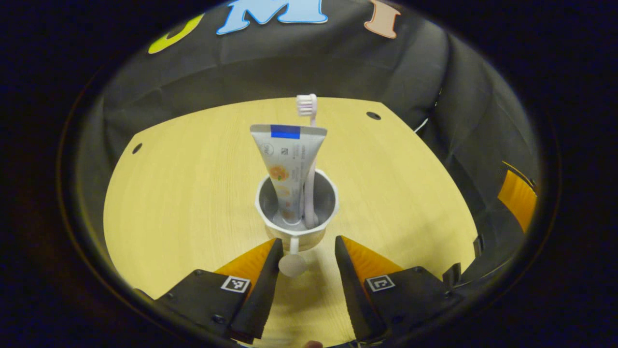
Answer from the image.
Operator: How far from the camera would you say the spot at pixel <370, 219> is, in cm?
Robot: I'd estimate 25.1 centimetres.
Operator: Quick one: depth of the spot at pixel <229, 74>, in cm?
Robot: 34.9 centimetres, roughly.
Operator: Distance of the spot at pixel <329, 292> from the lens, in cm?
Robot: That's 17.2 centimetres.
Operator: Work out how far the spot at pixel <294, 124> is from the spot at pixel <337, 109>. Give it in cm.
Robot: Approximately 17.3 centimetres.
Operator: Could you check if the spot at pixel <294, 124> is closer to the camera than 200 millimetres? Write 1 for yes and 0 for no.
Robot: 0
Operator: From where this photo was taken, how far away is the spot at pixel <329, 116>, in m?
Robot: The spot at pixel <329, 116> sits about 0.421 metres away.
